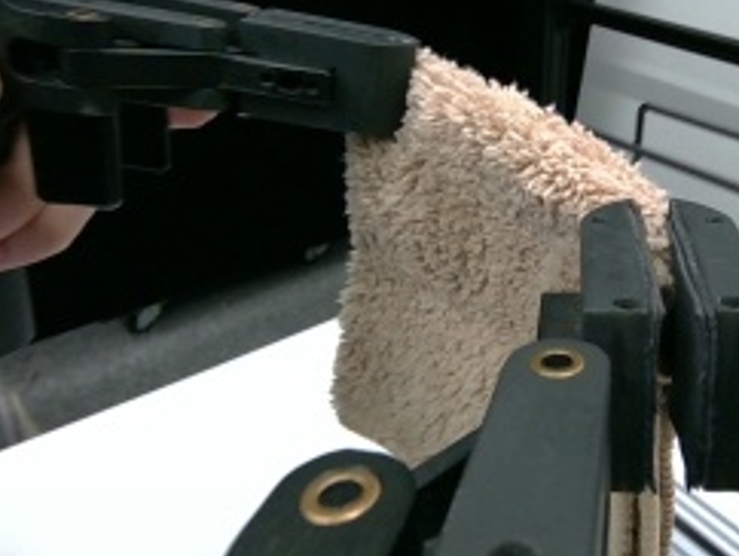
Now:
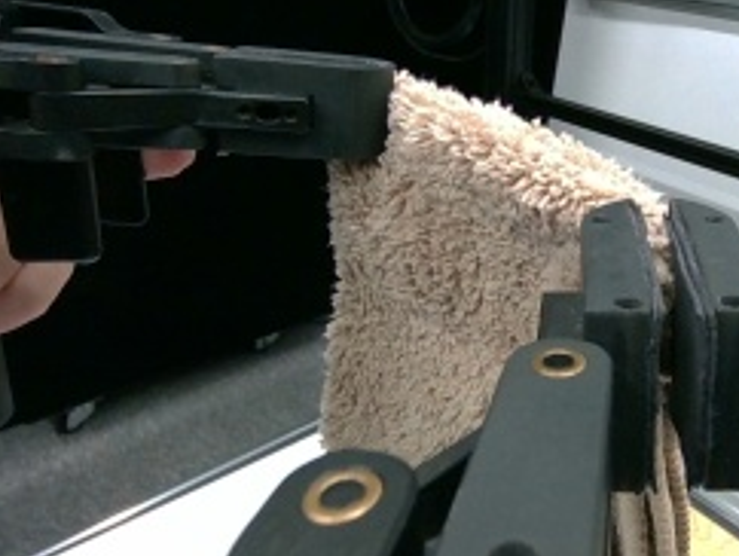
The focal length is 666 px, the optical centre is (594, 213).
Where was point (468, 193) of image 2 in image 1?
moved
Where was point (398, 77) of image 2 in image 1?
moved
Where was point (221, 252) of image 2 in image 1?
[270, 163]
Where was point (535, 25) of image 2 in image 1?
out of view
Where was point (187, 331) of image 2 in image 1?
[242, 240]
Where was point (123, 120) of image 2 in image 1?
moved
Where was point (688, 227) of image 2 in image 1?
on the gripper
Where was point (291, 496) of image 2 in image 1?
on the gripper
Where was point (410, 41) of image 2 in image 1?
out of view
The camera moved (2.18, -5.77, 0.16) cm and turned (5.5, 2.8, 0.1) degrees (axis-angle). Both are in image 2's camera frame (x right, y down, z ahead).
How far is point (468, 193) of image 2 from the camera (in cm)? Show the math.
In image 1: it moved, so can't triangulate
Depth ≈ 16.2 cm
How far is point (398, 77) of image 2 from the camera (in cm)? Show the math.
In image 1: it moved, so can't triangulate
Depth ≈ 17.7 cm
